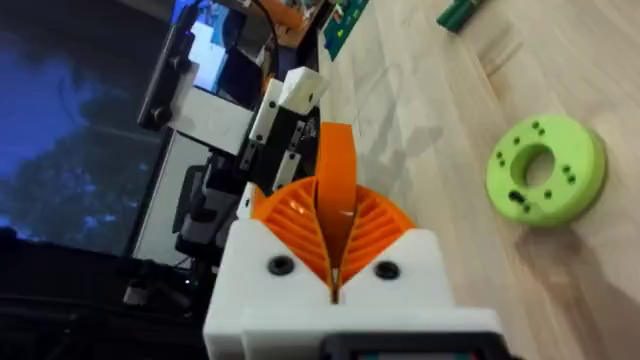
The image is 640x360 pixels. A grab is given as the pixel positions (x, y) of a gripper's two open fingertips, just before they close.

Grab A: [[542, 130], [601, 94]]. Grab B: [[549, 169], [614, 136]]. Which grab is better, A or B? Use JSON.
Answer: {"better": "B", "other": "finger_hits_object"}

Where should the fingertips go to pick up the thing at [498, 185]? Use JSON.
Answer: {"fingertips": [[542, 166], [587, 233]]}

